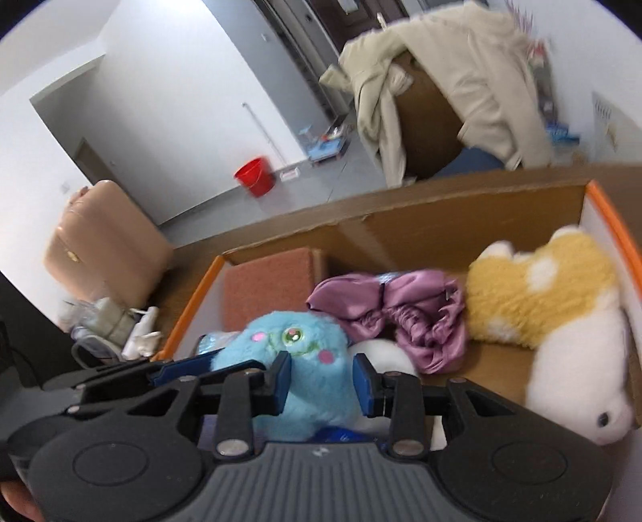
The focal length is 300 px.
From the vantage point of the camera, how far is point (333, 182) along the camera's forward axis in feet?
7.14

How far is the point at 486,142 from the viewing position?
0.60m

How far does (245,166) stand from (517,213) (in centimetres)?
294.3

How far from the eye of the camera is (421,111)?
2.150 feet

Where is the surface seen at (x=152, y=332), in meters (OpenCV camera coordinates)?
(-0.271, 0.067, 0.418)

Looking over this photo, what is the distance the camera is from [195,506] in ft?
0.12

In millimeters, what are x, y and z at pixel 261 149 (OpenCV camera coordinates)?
(-581, -1333, 2565)

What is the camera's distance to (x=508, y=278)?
0.464ft

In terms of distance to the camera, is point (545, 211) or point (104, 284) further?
point (104, 284)

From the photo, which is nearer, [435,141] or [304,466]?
[304,466]

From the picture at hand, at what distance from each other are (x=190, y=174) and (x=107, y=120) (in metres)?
1.45

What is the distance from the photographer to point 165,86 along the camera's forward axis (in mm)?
2097

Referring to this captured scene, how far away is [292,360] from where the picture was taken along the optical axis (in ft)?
0.49

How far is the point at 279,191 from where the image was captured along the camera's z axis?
8.418ft

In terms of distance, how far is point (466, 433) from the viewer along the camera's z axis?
5.7cm

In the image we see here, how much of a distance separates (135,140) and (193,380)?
391.1 centimetres

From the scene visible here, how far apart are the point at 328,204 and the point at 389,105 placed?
483mm

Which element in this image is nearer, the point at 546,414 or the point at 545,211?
the point at 546,414

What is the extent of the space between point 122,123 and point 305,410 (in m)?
3.92

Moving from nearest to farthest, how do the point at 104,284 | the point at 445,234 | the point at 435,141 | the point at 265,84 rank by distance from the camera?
the point at 445,234 → the point at 104,284 → the point at 435,141 → the point at 265,84

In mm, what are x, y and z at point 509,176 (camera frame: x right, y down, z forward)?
(201, -123, 259)

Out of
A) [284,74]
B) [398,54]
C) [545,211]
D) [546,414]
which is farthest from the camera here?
[284,74]

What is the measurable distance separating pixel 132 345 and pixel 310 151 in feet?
8.32
